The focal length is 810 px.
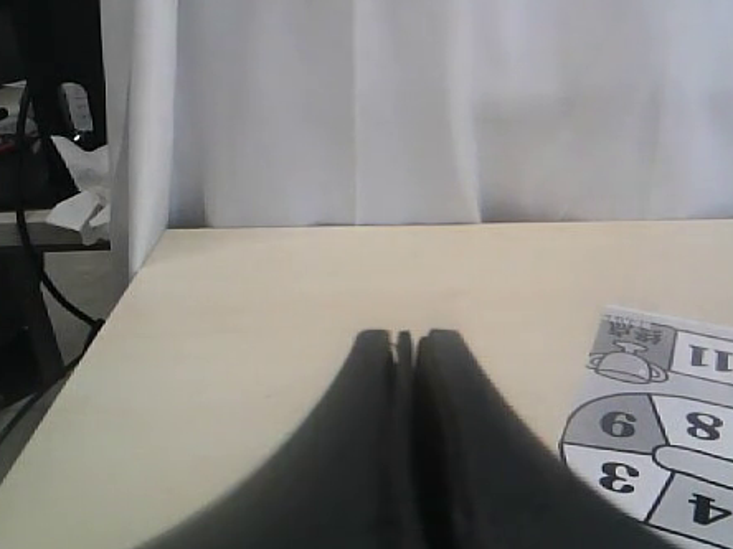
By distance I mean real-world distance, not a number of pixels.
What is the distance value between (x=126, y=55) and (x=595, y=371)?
42.0cm

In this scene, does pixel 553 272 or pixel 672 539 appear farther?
pixel 553 272

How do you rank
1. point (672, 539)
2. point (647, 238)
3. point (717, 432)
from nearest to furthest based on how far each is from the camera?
point (672, 539)
point (717, 432)
point (647, 238)

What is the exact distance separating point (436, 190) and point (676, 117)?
0.677 feet

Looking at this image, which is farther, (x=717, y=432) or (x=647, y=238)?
(x=647, y=238)

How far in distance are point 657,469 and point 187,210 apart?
464 mm

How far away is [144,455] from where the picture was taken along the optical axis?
467 mm

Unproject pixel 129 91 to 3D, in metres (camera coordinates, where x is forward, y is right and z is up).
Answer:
(0.640, -0.184, 0.143)

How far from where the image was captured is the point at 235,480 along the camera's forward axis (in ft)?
1.447

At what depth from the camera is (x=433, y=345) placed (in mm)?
110

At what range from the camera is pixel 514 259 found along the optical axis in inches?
25.03

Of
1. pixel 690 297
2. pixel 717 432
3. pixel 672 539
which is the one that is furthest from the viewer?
pixel 690 297

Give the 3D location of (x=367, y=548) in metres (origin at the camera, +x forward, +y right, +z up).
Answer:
(0.063, 0.000, -0.021)

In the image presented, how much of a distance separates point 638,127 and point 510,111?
10.6cm

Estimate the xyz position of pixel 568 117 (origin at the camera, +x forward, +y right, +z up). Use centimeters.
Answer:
(65.4, 16.7, 12.9)

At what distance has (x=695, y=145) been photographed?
2.151 feet

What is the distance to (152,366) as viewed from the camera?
1.790ft

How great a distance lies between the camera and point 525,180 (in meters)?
0.686

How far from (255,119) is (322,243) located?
117 mm

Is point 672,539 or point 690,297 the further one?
point 690,297

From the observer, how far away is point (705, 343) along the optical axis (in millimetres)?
508

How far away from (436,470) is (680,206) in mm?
659

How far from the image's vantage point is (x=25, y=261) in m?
0.900
